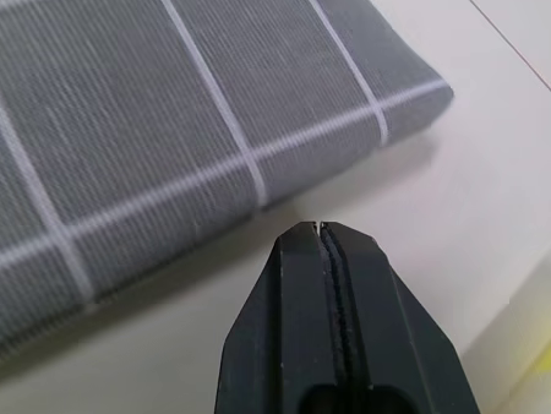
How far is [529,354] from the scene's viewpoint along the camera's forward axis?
133 millimetres

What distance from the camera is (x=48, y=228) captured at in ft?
0.248

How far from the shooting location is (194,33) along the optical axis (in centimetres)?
10.0

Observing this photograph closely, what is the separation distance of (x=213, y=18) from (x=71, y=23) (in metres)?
0.029

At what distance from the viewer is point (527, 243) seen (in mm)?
151

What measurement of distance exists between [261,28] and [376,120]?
34mm

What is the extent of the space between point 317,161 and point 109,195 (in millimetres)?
44

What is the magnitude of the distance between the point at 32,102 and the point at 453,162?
0.392ft

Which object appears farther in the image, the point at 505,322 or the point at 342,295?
the point at 505,322

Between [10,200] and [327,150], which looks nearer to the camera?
[10,200]

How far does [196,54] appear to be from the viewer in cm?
9.8

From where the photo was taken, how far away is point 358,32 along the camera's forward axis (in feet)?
0.403

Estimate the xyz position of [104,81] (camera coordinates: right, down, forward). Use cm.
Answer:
(-3.2, -2.4, 9.0)

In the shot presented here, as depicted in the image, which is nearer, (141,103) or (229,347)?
(229,347)

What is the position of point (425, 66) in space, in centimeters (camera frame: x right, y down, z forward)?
(4.2, -3.9, 13.4)

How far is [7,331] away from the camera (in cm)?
6.9

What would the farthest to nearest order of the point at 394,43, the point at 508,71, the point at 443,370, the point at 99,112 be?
1. the point at 508,71
2. the point at 394,43
3. the point at 99,112
4. the point at 443,370

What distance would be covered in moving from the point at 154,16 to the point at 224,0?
0.057 feet

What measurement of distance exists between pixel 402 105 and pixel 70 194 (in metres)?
0.081

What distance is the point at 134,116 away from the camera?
0.292 feet

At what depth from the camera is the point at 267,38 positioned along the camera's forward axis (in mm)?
107

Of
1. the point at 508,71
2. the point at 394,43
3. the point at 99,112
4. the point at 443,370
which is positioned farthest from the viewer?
the point at 508,71

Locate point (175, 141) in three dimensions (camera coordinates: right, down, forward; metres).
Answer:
(-0.019, -0.012, 0.090)
